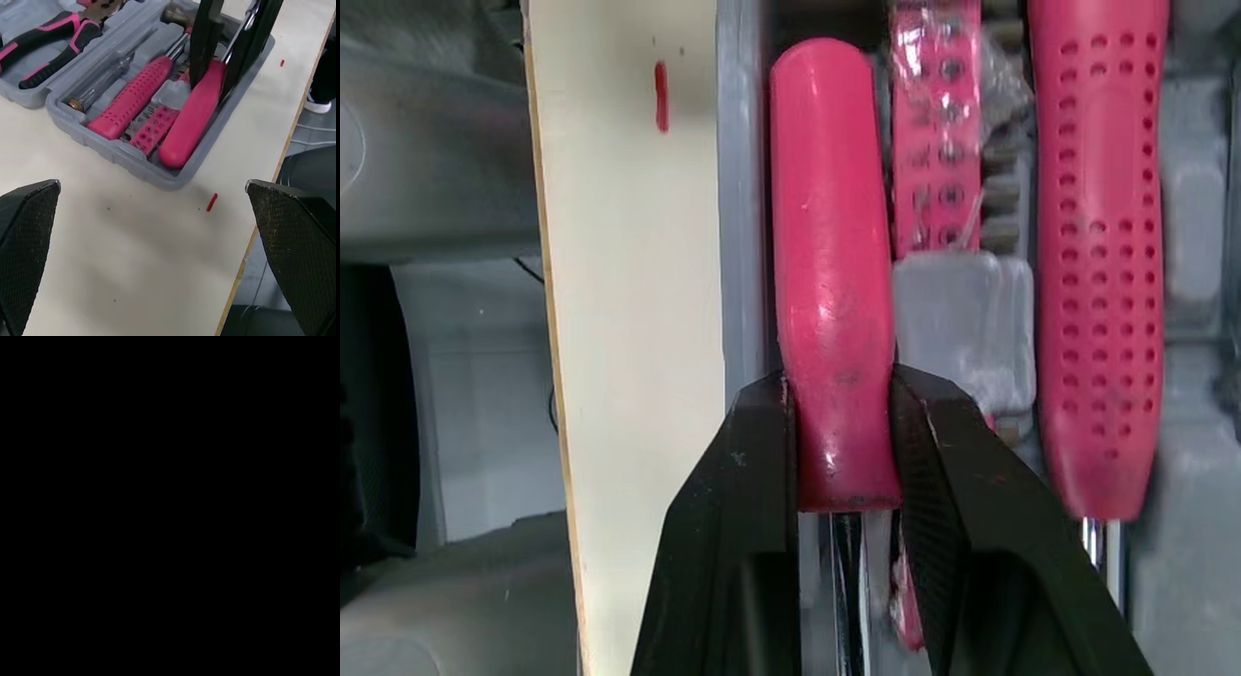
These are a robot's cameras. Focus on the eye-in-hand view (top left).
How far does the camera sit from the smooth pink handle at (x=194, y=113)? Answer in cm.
I'd estimate 19.7 cm.

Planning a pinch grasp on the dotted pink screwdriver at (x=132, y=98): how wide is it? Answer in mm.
About 21 mm.

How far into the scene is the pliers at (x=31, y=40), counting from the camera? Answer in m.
That's 0.240 m.

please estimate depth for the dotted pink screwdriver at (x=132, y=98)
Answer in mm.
The depth is 210 mm.

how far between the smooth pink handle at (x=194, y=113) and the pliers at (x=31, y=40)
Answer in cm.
Roughly 15.6 cm in a straight line.

